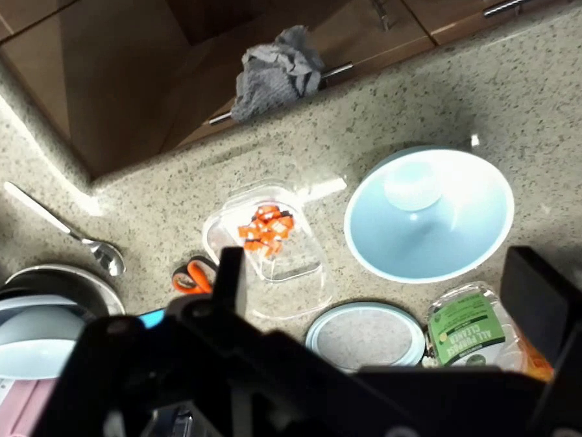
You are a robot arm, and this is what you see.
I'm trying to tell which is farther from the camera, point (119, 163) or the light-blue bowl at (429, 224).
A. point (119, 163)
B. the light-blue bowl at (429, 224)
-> A
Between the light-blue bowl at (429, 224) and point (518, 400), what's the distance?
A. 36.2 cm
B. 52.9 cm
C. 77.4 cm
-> B
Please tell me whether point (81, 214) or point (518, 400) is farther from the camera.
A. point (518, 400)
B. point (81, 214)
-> B
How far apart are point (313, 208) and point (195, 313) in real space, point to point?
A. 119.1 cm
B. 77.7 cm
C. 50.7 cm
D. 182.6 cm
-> C
